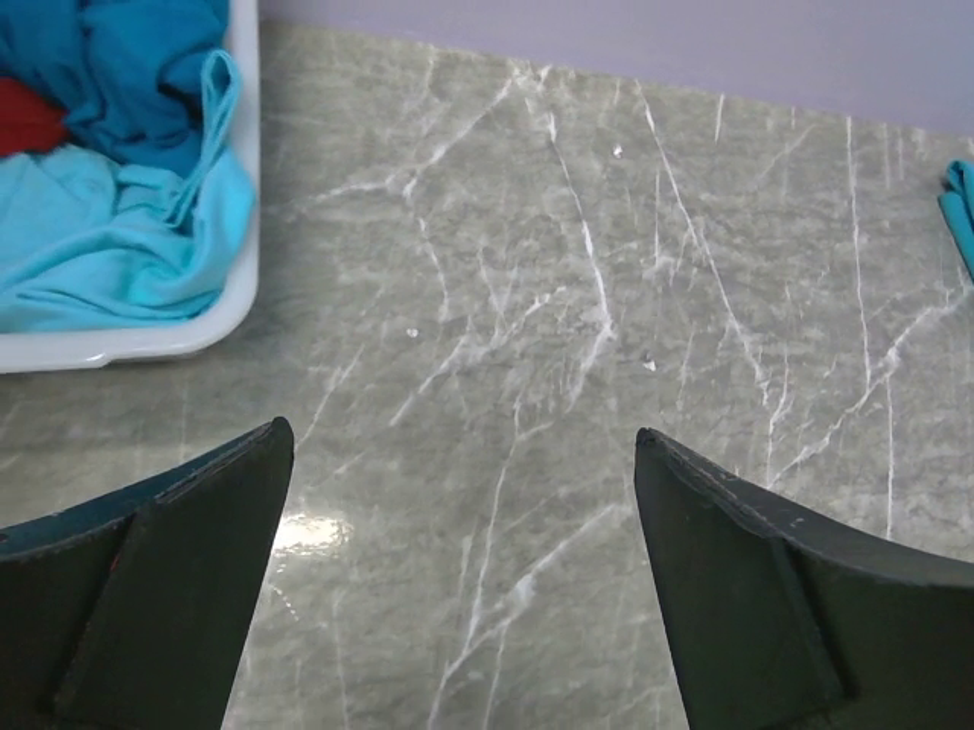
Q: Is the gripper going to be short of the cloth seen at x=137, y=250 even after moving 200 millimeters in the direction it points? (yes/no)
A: No.
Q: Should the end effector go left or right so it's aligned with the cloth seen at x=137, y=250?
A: Left.
